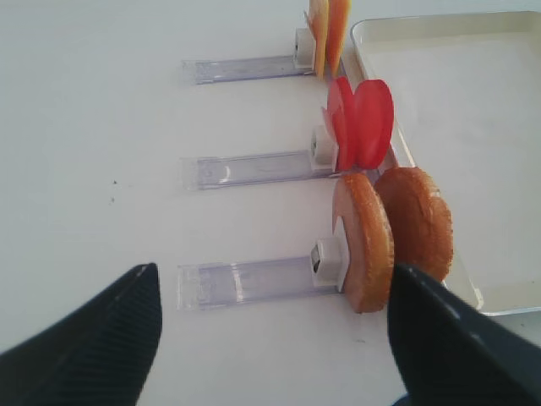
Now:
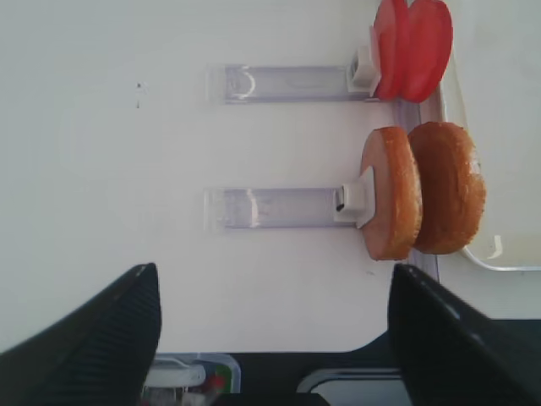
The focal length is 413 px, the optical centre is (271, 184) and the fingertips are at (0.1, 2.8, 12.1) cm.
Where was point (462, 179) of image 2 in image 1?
[424, 203]
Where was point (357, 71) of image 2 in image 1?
[316, 147]
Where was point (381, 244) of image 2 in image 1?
[361, 285]
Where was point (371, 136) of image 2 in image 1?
[335, 189]
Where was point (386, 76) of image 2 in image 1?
[342, 145]
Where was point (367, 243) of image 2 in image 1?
[350, 299]
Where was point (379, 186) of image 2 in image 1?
[348, 229]
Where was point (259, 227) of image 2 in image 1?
[237, 302]
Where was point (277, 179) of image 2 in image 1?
[253, 253]
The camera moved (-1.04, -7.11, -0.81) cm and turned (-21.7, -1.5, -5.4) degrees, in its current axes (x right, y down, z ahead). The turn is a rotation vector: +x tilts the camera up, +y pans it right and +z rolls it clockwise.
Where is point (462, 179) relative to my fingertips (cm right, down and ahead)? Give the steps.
Match in image 1: (424, 203)
Lens distortion: small
Corrected for the turn = (424, 203) rotated by (21.7, 1.5, 5.4) degrees = (450, 57)
Shift in y = 57 - 179 = -122 px
Pixels from centre = 57 - 184 = -127 px
Depth = (focal length · move down - pixels from centre · move ahead) / shift = (413 · (-7.11) - (-127) · (-0.81)) / (-122) = (-2936.43 - 102.87) / (-122) = -3039.3 / (-122) = 24.9 cm
Right of the camera = (x - centre x) · depth / focal length = (462 - 271) · 24.9 / 413 = 11.5 cm
Down from the camera = (y - centre y) · depth / focal length = (179 - 184) · 24.9 / 413 = -0.3 cm
From the fingertips = (right, down, depth) - fingertips = (11.5, -0.3, 24.9) - (0.1, 2.8, 12.1) = (11.4, -3.1, 12.8) cm
Between the fingers? no
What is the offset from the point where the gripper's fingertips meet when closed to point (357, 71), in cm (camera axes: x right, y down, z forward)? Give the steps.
Match in image 1: (316, 147)
Lens distortion: small
Corrected for the turn = (316, 147) rotated by (21.7, 1.5, 5.4) degrees = (345, -19)
Shift in y = -19 - 71 = -90 px
Pixels from centre = -19 - 184 = -203 px
Depth = (focal length · move down - pixels from centre · move ahead) / shift = (413 · (-7.11) - (-203) · (-0.81)) / (-90) = (-2936.43 - 164.43) / (-90) = -3100.86 / (-90) = 34.5 cm
Right of the camera = (x - centre x) · depth / focal length = (357 - 271) · 34.5 / 413 = 7.2 cm
Down from the camera = (y - centre y) · depth / focal length = (71 - 184) · 34.5 / 413 = -9.4 cm
From the fingertips = (right, down, depth) - fingertips = (7.2, -9.4, 34.5) - (0.1, 2.8, 12.1) = (7.1, -12.2, 22.4) cm
Between the fingers? no
